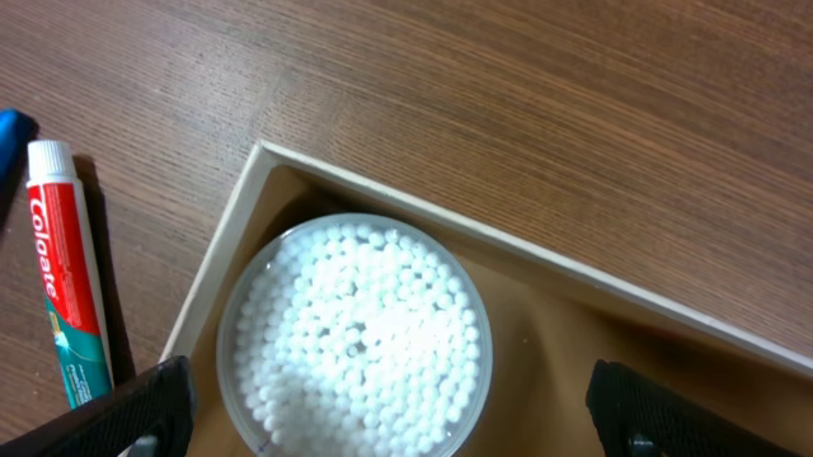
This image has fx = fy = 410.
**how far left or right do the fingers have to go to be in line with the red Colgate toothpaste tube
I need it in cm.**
left: 15.9 cm

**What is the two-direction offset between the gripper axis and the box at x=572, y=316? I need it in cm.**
right: 8.1 cm, down: 5.0 cm

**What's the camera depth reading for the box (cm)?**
about 19.7 cm

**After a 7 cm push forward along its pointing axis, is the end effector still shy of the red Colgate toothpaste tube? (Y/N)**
Y

